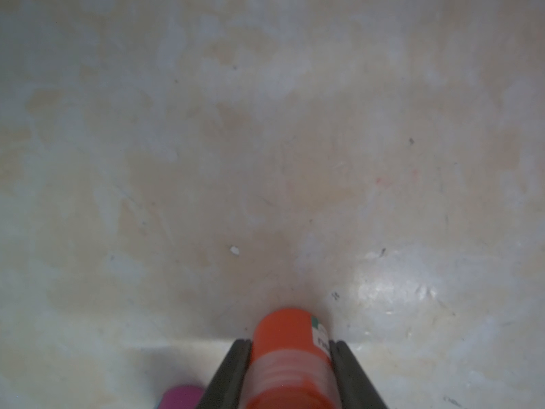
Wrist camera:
What's the distance between the tiny orange-red paint jar near <289, 354> and the point at <513, 297>? Measure in centimetres. Reply in plain English.
=> 9.0 centimeters
Find the depth of the point at <9, 29>. Measure in centimetres. Reply in plain English.
=> The depth is 7.4 centimeters.
The tiny orange-red paint jar near <289, 354>: more than 15 centimeters from the lens or not?
=> No
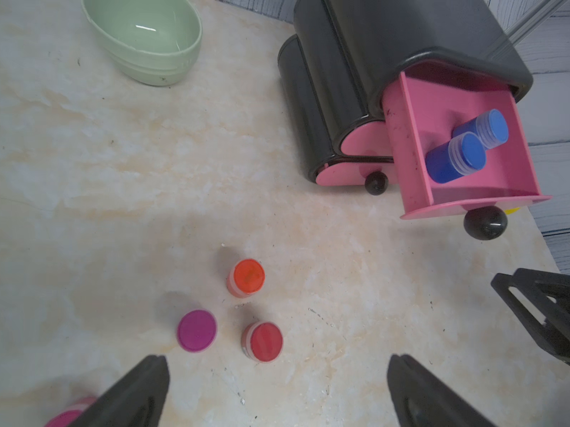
What's the distance between the magenta can near <196, 330> and the point at <396, 74>? Measure in centimetres. Reply in plain English.
=> 26.0 centimeters
Find the depth of the magenta can near <196, 330>. Measure in centimetres. Reply in plain English.
=> The depth is 18.7 centimeters.
The point at <501, 279>: more than 20 centimeters from the lens or not?
=> Yes
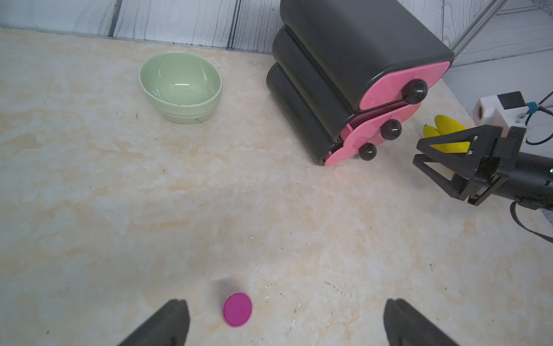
What's the distance between the marbled tabletop near <264, 213> and the magenta-lidded paint can near <238, 309>? Measure in centimetres. Reply in plain English.
=> 12.1 centimeters
Find the depth of the marbled tabletop near <264, 213>. Measure in centimetres. Reply in plain English.
=> The depth is 31.0 centimeters.
The magenta-lidded paint can near <238, 309>: more than 40 centimeters from the lens or not?
=> No
